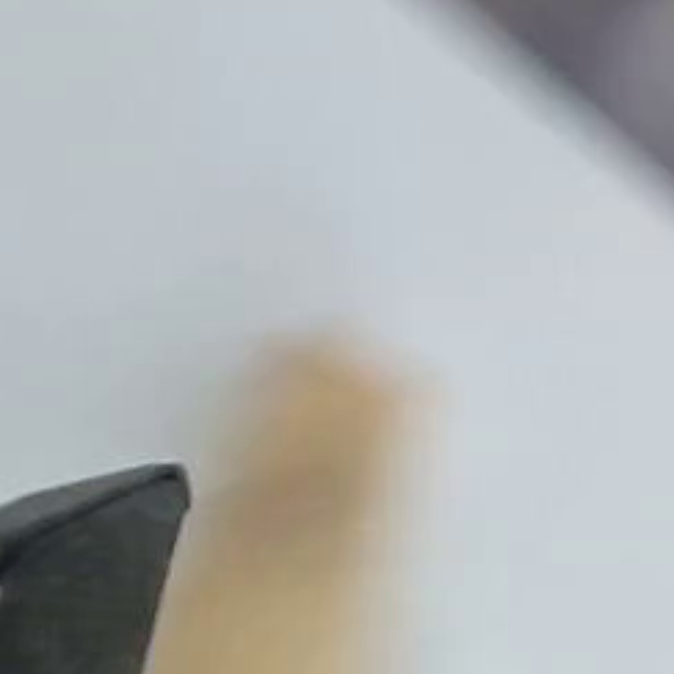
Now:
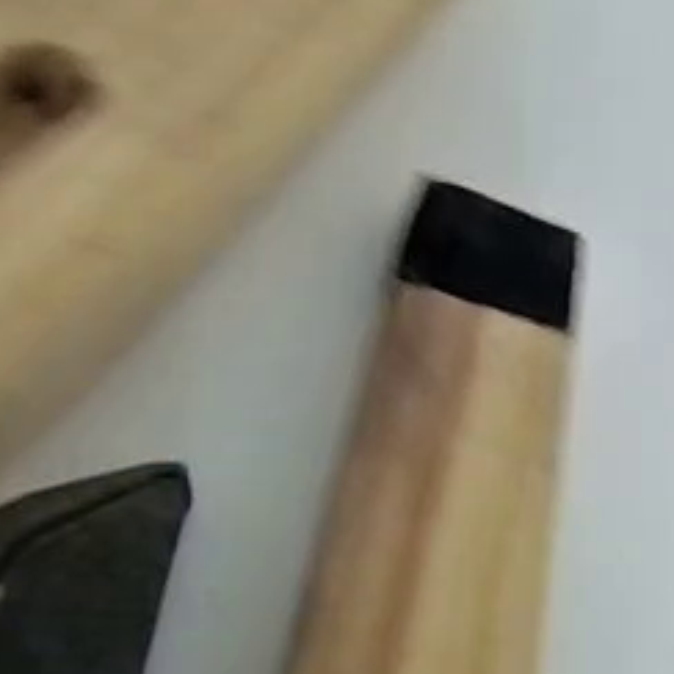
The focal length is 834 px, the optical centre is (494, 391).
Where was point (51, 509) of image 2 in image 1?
on the gripper
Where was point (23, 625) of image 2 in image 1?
on the gripper
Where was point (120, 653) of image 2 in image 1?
on the gripper
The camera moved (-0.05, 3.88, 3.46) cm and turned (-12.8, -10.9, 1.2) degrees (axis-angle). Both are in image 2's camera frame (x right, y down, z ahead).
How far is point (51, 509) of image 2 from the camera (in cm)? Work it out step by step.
Same point in image 1: it moves with the camera, so can't triangulate
Depth by eye: about 7.5 cm
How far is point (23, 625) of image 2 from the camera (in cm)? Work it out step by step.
Same point in image 1: it moves with the camera, so can't triangulate
Depth by eye: about 6.7 cm
